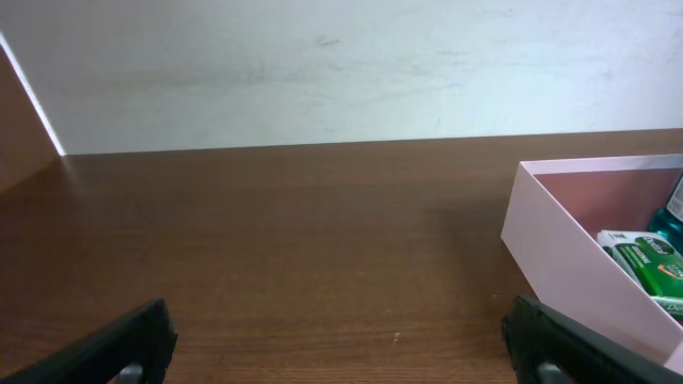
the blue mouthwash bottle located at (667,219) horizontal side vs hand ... right
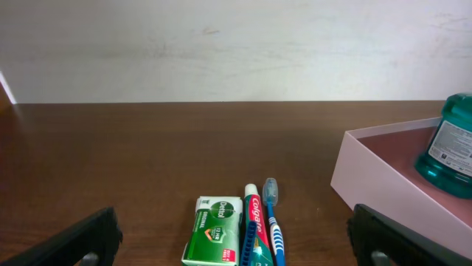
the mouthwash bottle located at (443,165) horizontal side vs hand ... right
